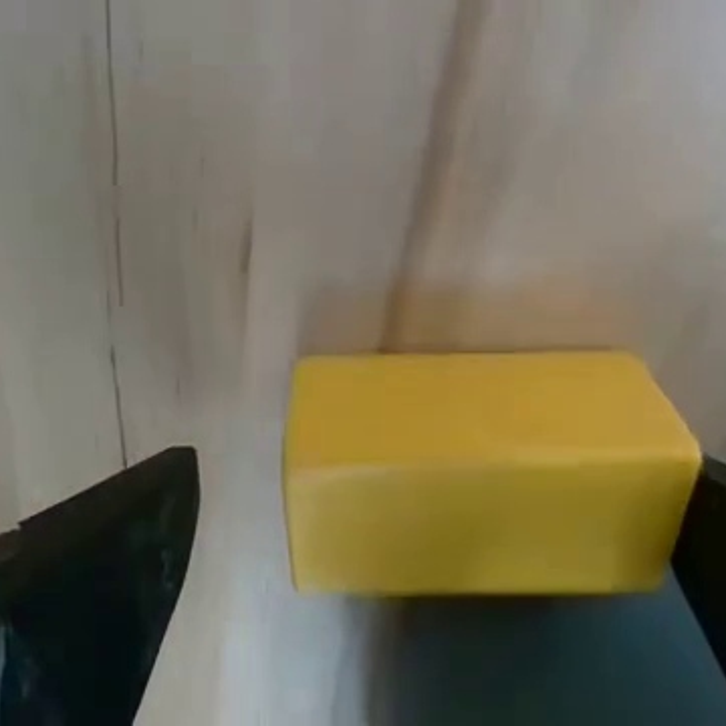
[request] What do the fingertips have to move, sideways, up/down and forward/back, to reach the yellow block seen at [495, 466]? Reply in plain English.
[reply] Your fingertips get to the yellow block seen at [495, 466] if you move the hand 0.3 in to the right, 0.4 in up and 0.6 in back.
